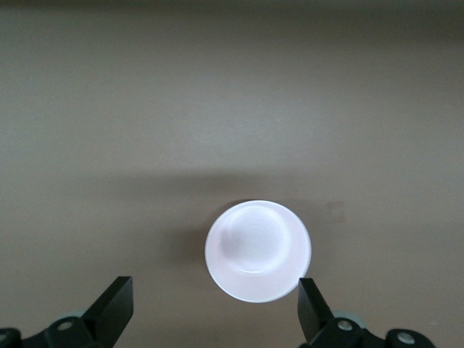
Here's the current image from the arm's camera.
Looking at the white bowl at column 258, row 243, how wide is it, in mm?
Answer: Around 127 millimeters
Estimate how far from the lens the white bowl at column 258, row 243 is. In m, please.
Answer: Around 0.357 meters
